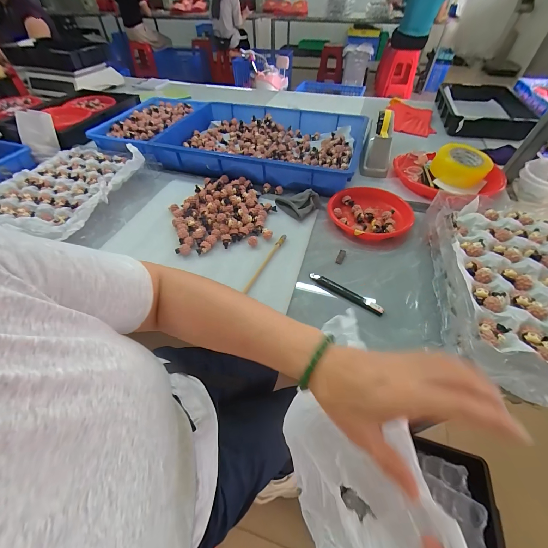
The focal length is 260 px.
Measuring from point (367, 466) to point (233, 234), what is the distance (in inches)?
16.82

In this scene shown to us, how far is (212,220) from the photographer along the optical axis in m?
0.549

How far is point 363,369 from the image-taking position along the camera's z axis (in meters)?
0.200

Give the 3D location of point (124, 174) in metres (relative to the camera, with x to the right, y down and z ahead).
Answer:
(-0.374, -0.249, 0.641)

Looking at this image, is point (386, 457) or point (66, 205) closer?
point (386, 457)

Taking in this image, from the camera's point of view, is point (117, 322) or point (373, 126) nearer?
point (117, 322)

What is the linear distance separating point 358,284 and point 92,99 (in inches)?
52.48

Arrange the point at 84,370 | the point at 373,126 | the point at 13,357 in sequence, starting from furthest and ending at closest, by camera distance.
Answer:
1. the point at 373,126
2. the point at 84,370
3. the point at 13,357

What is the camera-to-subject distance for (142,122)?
0.848 m

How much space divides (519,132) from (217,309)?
109.9cm

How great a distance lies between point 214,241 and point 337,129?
1.857ft

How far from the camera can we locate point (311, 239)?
1.758ft

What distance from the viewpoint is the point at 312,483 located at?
0.277 meters

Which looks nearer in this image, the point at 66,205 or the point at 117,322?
the point at 117,322

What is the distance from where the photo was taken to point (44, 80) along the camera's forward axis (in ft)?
3.976

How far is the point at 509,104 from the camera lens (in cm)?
105.4

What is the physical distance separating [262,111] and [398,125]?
49.9 cm

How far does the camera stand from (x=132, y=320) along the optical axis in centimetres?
24.3

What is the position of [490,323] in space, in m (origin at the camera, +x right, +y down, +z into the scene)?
(0.271, 0.062, 0.321)

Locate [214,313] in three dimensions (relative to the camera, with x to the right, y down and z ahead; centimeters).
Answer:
(-6.2, 4.1, 26.8)

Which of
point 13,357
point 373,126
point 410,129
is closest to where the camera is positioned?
point 13,357

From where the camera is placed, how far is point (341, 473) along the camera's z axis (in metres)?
0.256

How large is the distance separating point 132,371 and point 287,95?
1508 mm
